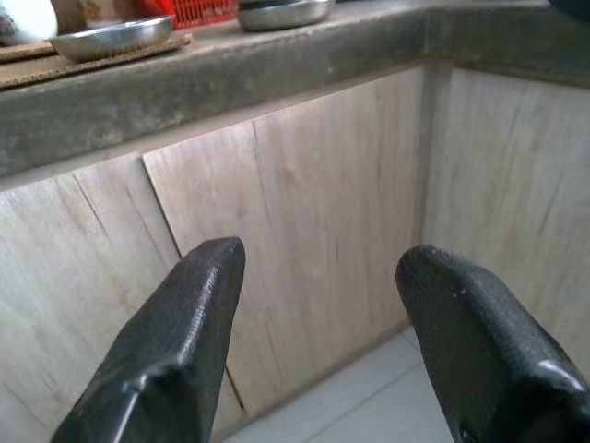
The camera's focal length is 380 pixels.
The distance between the lens and pixel column 574, row 70 is 46 centimeters.
Measured point to point, pixel column 53, row 310 and pixel column 513, row 199 are 73 centimeters apart.
Pixel column 513, row 199 is at a depth of 63 centimeters.
